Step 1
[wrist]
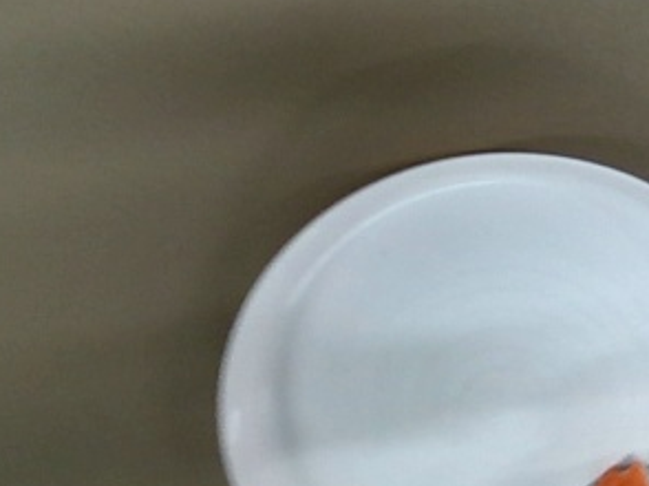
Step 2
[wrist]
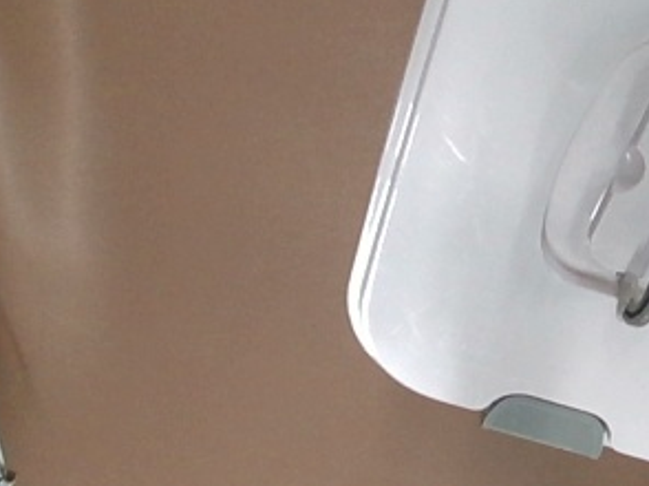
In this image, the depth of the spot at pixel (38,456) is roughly 31.9 inches.
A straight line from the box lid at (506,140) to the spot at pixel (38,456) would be 24.4 inches long.
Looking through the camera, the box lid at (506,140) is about 13.4 inches away.
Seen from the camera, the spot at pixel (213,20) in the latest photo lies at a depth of 20.3 inches.
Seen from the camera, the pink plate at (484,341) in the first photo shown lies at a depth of 10.9 inches.
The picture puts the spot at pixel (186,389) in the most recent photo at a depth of 28.0 inches.
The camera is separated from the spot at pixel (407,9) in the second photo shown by 19.0 inches.
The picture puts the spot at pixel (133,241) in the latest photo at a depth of 24.8 inches.
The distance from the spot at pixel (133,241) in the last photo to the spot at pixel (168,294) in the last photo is 2.0 inches.
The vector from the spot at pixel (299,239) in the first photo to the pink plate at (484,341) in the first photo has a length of 2.7 inches.
